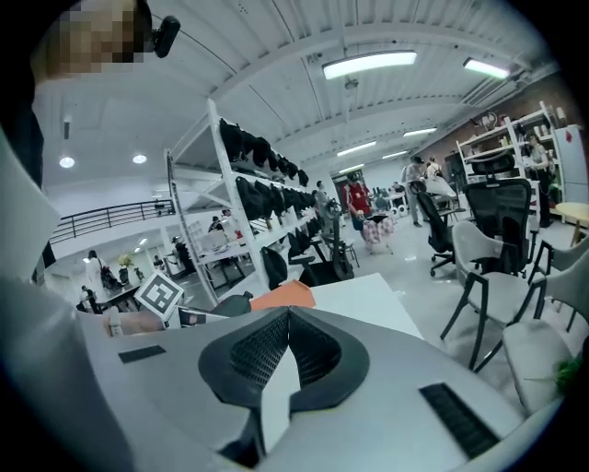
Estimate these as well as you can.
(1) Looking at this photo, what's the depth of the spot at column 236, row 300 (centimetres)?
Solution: 30.4 cm
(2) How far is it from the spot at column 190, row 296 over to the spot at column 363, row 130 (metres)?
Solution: 5.922 m
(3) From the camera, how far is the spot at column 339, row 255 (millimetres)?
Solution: 1206 mm
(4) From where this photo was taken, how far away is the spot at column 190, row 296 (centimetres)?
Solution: 232.5 cm
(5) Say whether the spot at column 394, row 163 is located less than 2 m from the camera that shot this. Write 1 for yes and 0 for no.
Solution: 0
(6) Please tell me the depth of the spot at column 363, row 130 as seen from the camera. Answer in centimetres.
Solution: 314.6 cm
